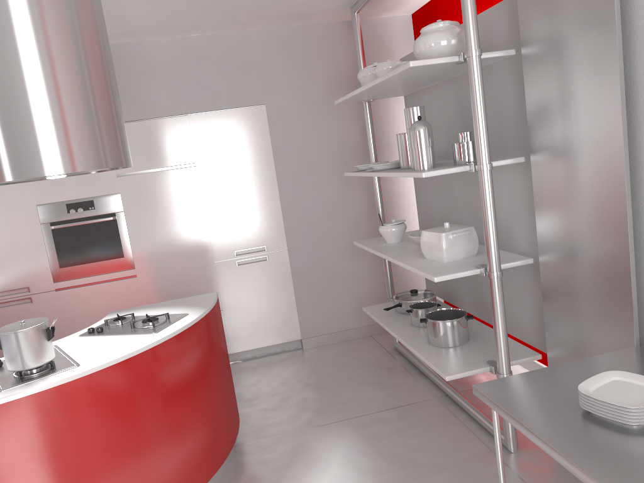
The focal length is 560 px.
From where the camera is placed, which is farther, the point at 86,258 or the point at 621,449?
the point at 86,258

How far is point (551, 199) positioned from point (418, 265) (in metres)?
0.78

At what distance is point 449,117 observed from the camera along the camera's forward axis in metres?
3.54

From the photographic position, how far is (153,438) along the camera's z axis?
243cm

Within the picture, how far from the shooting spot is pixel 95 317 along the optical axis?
4.31 meters

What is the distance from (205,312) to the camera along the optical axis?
2.87m

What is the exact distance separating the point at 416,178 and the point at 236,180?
141 centimetres

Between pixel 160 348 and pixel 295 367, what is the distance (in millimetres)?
1967

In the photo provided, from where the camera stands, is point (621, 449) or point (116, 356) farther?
point (116, 356)

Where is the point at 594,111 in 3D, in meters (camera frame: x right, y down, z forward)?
(1.06, -0.50, 2.17)

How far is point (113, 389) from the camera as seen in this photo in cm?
229

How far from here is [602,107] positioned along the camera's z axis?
212cm

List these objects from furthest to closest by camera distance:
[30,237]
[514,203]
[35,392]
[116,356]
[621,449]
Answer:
[30,237] → [514,203] → [116,356] → [35,392] → [621,449]

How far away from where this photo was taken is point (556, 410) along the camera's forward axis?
5.81 ft

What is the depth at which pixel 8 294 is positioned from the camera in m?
4.17

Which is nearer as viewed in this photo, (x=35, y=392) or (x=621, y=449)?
(x=621, y=449)

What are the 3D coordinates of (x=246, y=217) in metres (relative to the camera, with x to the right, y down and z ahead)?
(-0.60, -0.19, 4.47)

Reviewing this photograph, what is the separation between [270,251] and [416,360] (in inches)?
57.0

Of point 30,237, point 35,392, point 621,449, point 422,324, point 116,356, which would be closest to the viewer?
point 621,449

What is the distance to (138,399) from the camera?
2.38 m

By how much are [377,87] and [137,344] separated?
6.27 ft

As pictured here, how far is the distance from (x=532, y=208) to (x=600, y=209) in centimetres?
59

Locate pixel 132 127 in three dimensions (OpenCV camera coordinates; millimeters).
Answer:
(-1428, -860, 4201)
